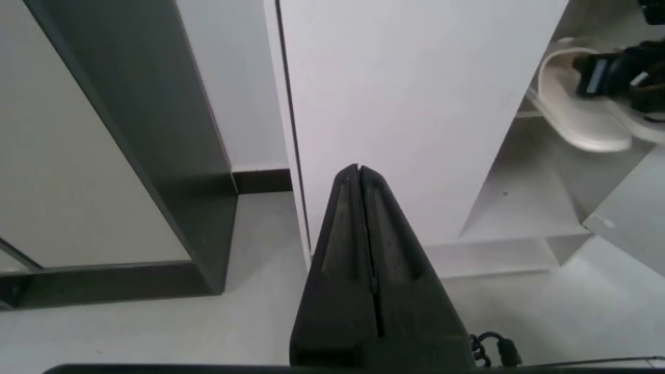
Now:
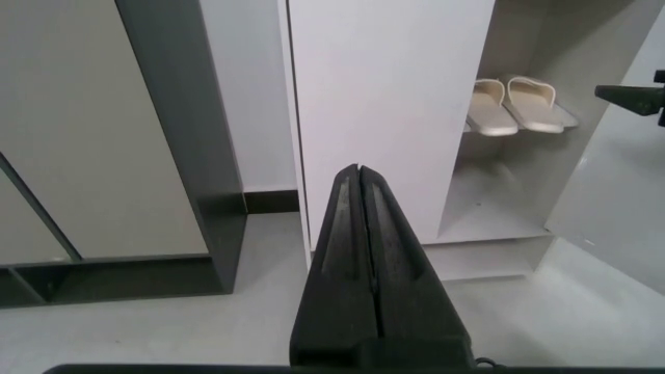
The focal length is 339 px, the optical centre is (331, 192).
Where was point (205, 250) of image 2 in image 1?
[184, 256]
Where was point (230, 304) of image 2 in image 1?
[220, 305]
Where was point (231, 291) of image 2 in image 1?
[221, 290]
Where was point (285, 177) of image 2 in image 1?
[280, 156]
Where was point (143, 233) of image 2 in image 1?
[111, 242]
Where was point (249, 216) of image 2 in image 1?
[240, 197]
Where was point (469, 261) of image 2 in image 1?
[489, 255]
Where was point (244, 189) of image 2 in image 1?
[233, 169]
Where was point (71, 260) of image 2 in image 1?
[29, 270]
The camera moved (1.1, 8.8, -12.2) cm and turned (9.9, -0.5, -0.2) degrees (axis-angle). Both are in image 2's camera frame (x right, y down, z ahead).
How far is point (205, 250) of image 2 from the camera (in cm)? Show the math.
In image 1: (184, 256)
Lens distortion: small
With the camera's turn undone = (184, 256) rotated by (-9.9, 0.5, 0.2) degrees = (180, 318)
Shift in y = 318 - 250 = 68 px
Pixels from centre = 318 - 192 = 126 px
Depth = (focal length × move down - pixels from centre × move ahead) / shift = (339 × 8.8 - 126 × (-12.2)) / 68 = (2983.2 - (-1537.2)) / 68 = 4520.4 / 68 = 66.5 cm
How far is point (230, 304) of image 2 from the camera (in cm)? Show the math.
In image 1: (220, 305)
Lens distortion: small
With the camera's turn undone = (220, 305) rotated by (-9.9, 0.5, 0.2) degrees = (214, 374)
Shift in y = 374 - 304 = 70 px
Pixels from centre = 374 - 192 = 182 px
Depth = (focal length × move down - pixels from centre × move ahead) / shift = (339 × 8.8 - 182 × (-12.2)) / 70 = (2983.2 - (-2220.4)) / 70 = 5203.6 / 70 = 74.3 cm
